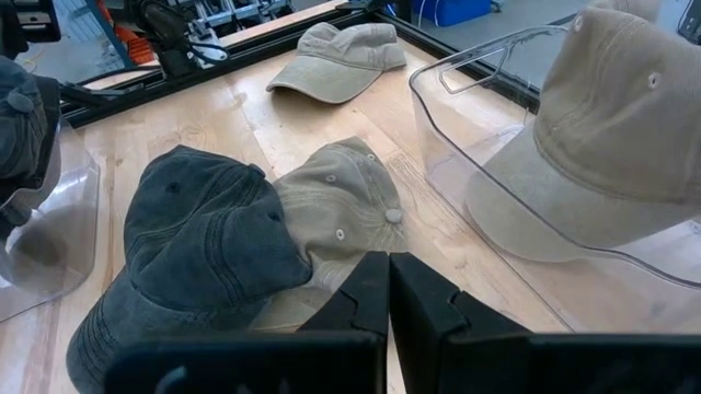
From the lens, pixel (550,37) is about 34.5 centimetres away.
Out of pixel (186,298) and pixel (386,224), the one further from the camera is pixel (386,224).
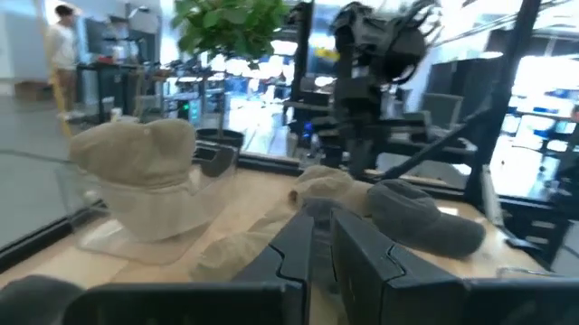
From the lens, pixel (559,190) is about 75.1 centimetres away.
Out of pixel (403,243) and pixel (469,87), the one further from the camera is pixel (469,87).
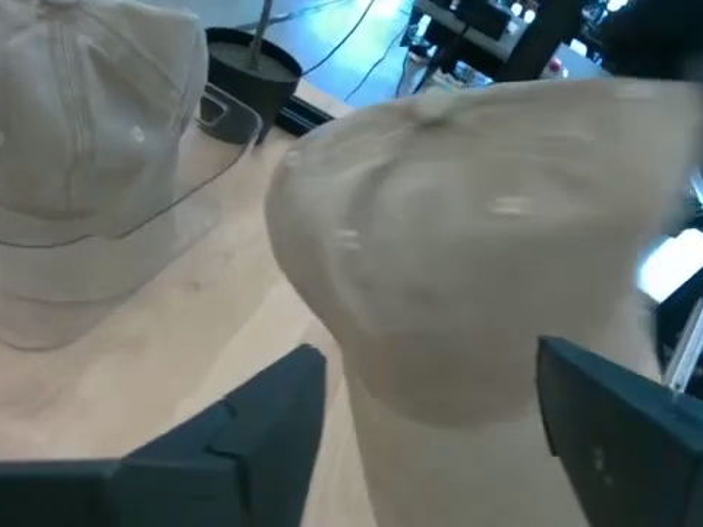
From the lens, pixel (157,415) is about 32.3 centimetres away.
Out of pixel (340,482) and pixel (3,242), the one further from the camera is pixel (340,482).
